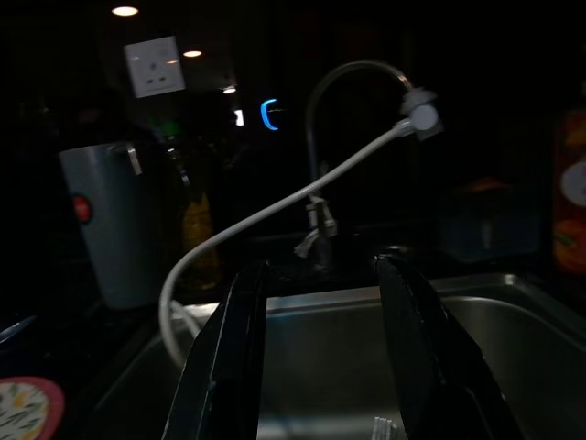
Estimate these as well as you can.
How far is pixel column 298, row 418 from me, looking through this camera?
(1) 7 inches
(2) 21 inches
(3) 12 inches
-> 2
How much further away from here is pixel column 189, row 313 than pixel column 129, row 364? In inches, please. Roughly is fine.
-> 3 inches
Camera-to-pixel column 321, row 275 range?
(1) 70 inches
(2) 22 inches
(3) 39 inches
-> 2
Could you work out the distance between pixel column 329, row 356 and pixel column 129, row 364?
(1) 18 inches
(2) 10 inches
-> 2
